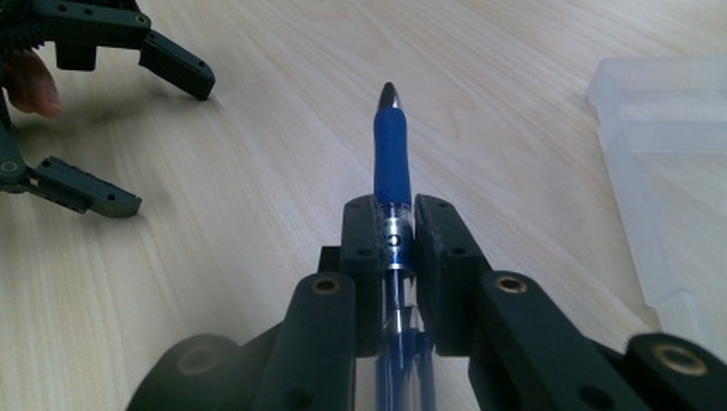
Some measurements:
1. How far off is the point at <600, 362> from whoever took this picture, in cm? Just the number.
5.0
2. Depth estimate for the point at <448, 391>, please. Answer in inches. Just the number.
5.1
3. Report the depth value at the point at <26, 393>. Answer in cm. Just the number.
14.5
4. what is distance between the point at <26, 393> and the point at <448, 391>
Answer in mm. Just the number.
162
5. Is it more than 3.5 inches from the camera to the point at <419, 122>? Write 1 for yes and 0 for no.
1
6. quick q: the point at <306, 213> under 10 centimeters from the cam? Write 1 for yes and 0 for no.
0
